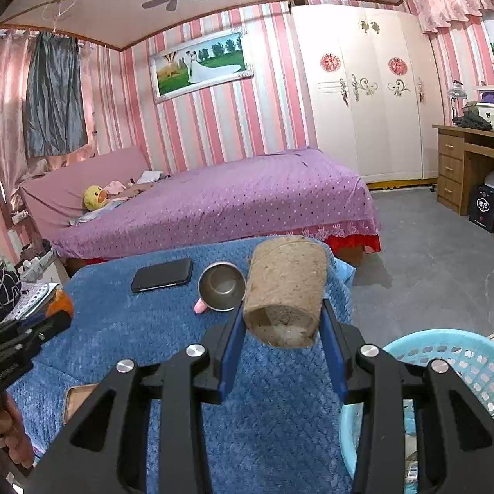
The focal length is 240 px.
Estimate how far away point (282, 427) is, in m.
0.195
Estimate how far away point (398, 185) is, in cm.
237.2
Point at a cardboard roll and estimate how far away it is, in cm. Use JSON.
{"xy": [285, 295], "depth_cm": 10.5}
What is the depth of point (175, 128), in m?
2.636
